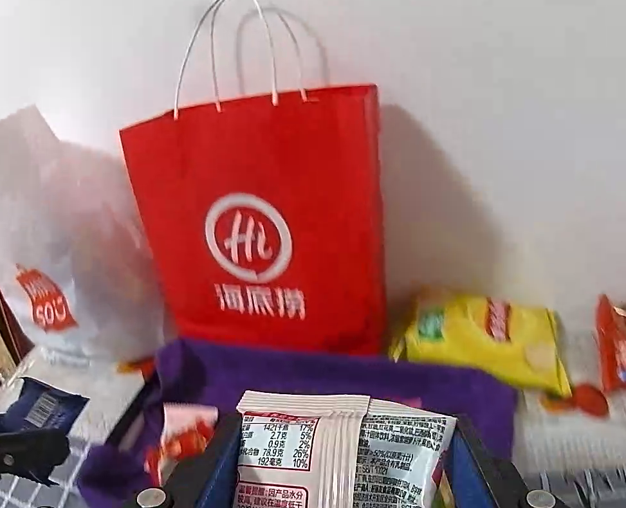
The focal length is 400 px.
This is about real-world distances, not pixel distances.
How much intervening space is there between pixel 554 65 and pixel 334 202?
254 millimetres

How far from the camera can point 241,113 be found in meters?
0.289

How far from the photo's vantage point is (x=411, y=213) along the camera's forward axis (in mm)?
411

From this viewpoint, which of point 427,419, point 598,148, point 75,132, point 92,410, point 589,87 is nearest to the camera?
point 427,419

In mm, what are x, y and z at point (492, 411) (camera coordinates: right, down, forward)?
(152, 130, 291)

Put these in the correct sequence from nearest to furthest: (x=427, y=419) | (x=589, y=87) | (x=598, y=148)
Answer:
(x=427, y=419) < (x=589, y=87) < (x=598, y=148)

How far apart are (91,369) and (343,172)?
396mm

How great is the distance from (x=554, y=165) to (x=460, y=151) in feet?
0.330

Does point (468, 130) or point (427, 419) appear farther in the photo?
point (468, 130)

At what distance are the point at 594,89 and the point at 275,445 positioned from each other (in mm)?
409

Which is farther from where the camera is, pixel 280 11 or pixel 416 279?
pixel 416 279

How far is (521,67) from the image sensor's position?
0.309 metres

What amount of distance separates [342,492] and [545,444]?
0.978ft

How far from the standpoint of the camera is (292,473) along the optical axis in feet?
0.286

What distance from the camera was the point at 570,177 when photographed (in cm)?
34.4

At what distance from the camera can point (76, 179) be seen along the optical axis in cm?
37.3

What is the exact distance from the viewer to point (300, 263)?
341 mm

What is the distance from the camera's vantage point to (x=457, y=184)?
15.11 inches

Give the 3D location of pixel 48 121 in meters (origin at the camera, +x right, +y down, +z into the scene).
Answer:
(-0.369, -0.201, 0.444)

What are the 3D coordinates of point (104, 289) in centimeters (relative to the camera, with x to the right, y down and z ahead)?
(-22.8, 3.1, 39.0)

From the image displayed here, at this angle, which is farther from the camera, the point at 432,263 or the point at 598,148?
the point at 432,263

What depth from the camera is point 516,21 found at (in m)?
0.288

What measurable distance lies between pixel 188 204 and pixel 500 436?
332 millimetres
